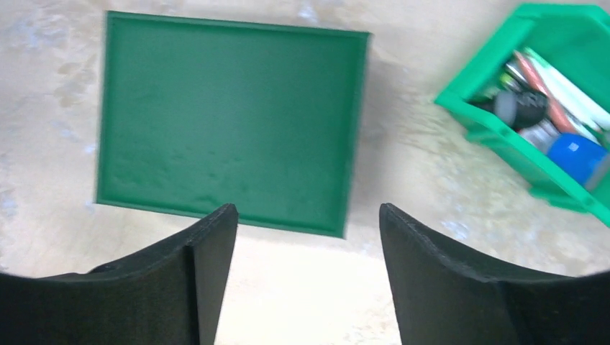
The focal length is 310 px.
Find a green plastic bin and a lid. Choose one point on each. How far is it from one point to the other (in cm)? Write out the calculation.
Green plastic bin: at (547, 108), depth ≈ 28.4 cm
Lid: at (230, 122), depth ≈ 26.0 cm
Difference in the image plane ≈ 28.6 cm
Depth difference = 28.4 - 26.0 = 2.4 cm
Total distance = √(difference in the image plane² + depth difference²) = √(28.6² + 2.4²) = 28.7 cm
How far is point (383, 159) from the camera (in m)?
0.341
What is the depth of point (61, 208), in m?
0.378
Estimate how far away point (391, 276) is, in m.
0.128
